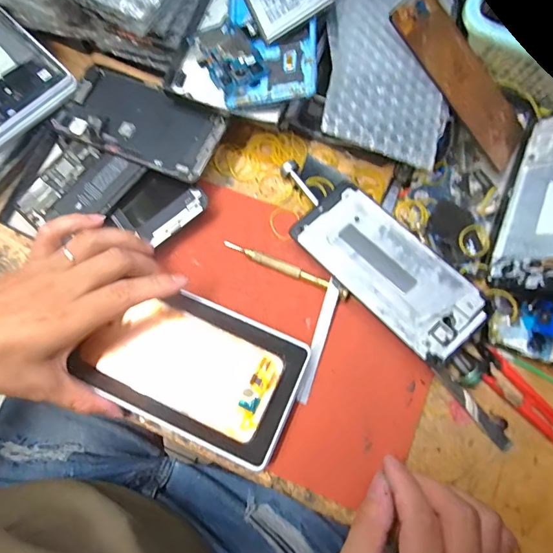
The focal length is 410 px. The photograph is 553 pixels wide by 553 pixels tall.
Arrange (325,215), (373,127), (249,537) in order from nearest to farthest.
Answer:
1. (373,127)
2. (325,215)
3. (249,537)

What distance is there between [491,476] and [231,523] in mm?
285

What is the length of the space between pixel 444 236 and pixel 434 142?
7.6cm

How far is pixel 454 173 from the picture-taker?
37.3 cm

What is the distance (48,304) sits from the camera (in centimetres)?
27.0

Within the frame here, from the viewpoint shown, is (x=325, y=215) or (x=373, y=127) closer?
(x=373, y=127)

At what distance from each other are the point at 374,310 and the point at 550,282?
122mm

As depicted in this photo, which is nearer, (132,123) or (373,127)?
(373,127)

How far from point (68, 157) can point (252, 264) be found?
18.9 centimetres

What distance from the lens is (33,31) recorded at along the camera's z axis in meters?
0.387

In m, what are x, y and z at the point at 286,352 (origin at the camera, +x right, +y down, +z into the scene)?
(0.008, 0.060, 0.322)

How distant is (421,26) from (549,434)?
0.327m

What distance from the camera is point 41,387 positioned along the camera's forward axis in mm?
280

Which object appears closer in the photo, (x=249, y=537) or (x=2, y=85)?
(x=2, y=85)

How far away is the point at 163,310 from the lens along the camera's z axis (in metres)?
0.333

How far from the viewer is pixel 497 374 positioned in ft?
1.107

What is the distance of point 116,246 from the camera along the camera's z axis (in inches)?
11.77

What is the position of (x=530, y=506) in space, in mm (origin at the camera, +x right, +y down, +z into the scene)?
(188, 172, 314)

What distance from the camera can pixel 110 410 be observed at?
0.310m

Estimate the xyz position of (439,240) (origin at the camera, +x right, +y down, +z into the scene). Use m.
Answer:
(0.133, -0.029, 0.349)

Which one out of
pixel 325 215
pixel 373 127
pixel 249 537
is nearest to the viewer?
pixel 373 127

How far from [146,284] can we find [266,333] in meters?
0.101

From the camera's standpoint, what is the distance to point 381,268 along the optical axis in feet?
1.090
